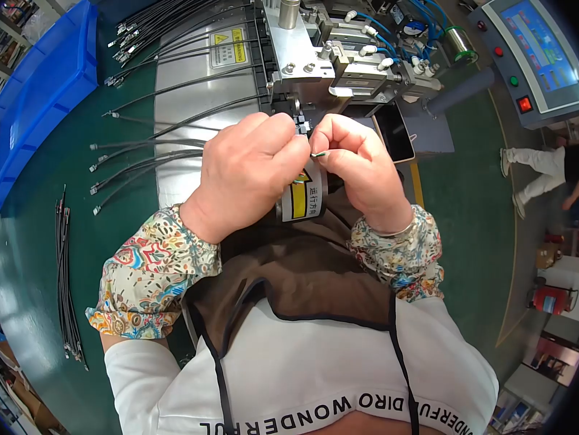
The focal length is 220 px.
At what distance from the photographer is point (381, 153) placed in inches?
7.00

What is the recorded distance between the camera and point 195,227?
183mm

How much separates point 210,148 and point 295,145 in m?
0.07

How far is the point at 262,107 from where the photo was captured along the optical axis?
25.7 cm

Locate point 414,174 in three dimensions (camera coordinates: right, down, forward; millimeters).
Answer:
(789, -265, 1225)

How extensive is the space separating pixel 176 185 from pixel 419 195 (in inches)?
54.39

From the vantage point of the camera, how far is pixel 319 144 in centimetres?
19.1

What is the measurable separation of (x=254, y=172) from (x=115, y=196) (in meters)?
0.27

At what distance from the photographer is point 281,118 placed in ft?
0.48

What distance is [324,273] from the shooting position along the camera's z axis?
0.26 meters

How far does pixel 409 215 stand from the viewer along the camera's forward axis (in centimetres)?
21.0

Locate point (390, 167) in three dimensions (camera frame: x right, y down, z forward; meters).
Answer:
(0.088, -0.042, 0.177)

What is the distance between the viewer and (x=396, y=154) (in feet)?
2.20

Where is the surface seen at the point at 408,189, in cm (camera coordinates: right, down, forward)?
(73.4, -16.3, 121.9)

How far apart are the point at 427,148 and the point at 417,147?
0.108 feet

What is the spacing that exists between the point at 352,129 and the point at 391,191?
65mm

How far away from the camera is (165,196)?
254 mm
